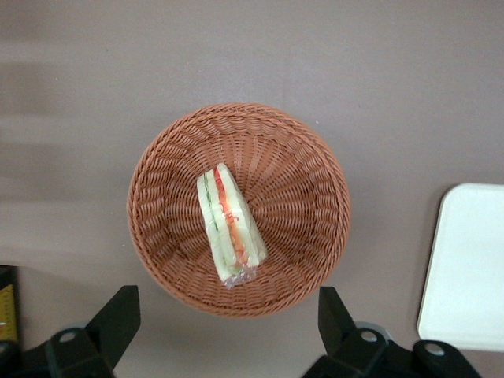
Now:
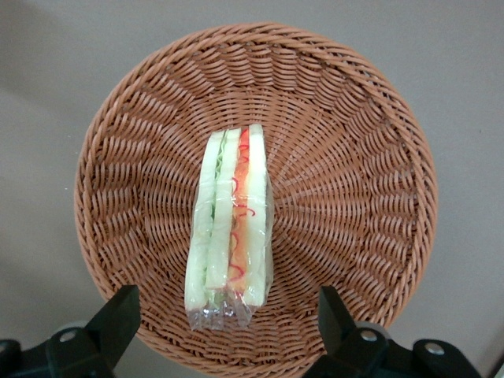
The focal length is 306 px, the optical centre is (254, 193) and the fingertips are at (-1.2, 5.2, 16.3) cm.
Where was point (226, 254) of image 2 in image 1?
[231, 246]
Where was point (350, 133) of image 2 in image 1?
[298, 159]
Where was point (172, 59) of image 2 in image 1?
[157, 149]
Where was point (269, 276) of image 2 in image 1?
[260, 247]
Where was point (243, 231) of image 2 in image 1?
[235, 230]
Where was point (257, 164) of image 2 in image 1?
[230, 188]
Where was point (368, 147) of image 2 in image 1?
[309, 167]
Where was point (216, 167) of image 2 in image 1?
[208, 199]
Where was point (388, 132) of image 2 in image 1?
[318, 160]
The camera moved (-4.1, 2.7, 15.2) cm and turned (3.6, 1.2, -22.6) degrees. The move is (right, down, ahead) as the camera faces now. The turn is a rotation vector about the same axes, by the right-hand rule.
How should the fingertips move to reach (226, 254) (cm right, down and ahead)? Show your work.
Same point in image 1: (231, 246)
Lens distortion: small
With the camera's turn undone = (231, 246) rotated by (-3.6, -1.2, 22.6) degrees = (202, 251)
Parallax in x = 202 - 226 = -24 px
Pixels from centre = 202 - 254 = -52 px
Depth = (focal length * move right - pixels from centre * move ahead) / parallax = (306 * (-4.1) - (-52) * 15.2) / (-24) = (-1254.6 - (-790.4)) / (-24) = -464.2 / (-24) = 19.3 cm
Right of the camera = (x - centre x) * depth / focal length = (226 - 254) * 19.3 / 306 = -1.8 cm
Down from the camera = (y - centre y) * depth / focal length = (254 - 193) * 19.3 / 306 = 3.8 cm
From the fingertips = (right, down, depth) - fingertips = (-1.8, 3.8, 19.3) - (-1.2, 5.2, 16.3) = (-0.6, -1.4, 3.0) cm
Between the fingers? no
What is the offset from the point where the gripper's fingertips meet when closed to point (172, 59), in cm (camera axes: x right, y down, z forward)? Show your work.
Same point in image 1: (157, 149)
Lens distortion: small
With the camera's turn undone = (157, 149) rotated by (-3.6, -1.2, 22.6) degrees = (172, 133)
Parallax in y = 133 - 59 = 74 px
Pixels from centre = 133 - 193 = -60 px
Depth = (focal length * move down - pixels from centre * move ahead) / parallax = (306 * 2.7 - (-60) * 15.2) / 74 = (826.2 - (-912)) / 74 = 1738.2 / 74 = 23.5 cm
Right of the camera = (x - centre x) * depth / focal length = (172 - 254) * 23.5 / 306 = -6.3 cm
Down from the camera = (y - centre y) * depth / focal length = (59 - 193) * 23.5 / 306 = -10.3 cm
From the fingertips = (right, down, depth) - fingertips = (-6.3, -10.3, 23.5) - (-1.2, 5.2, 16.3) = (-5.1, -15.5, 7.2) cm
Between the fingers? no
